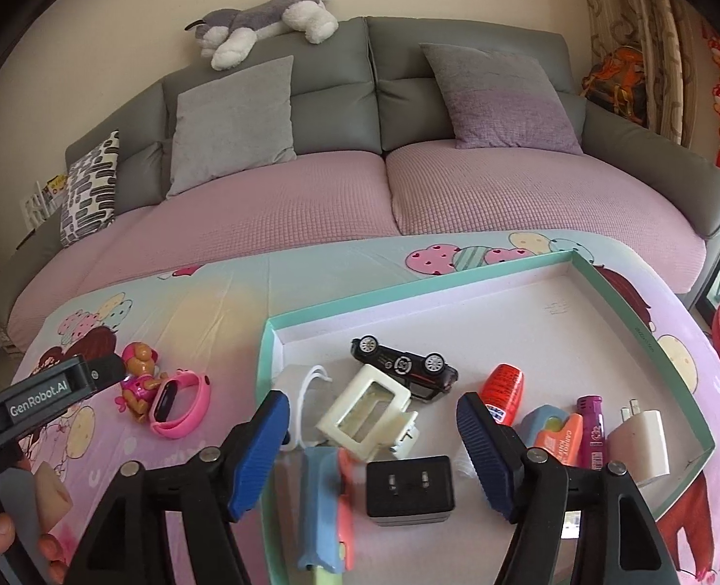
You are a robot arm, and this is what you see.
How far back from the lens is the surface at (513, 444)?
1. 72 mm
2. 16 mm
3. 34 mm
1
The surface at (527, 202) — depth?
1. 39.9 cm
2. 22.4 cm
1
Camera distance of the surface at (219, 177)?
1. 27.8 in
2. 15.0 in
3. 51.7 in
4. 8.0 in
1
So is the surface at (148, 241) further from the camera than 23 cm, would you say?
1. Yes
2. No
1
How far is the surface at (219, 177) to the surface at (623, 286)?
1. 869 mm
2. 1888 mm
1
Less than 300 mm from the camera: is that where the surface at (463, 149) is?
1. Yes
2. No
2
